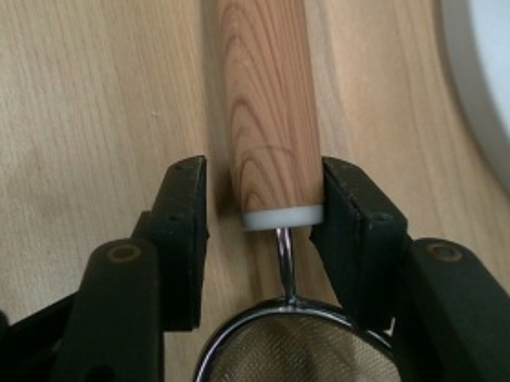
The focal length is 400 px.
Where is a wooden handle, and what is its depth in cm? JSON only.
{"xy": [267, 70], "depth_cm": 8.2}
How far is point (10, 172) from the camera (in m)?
0.113
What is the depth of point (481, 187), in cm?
11.4
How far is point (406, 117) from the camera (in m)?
0.114
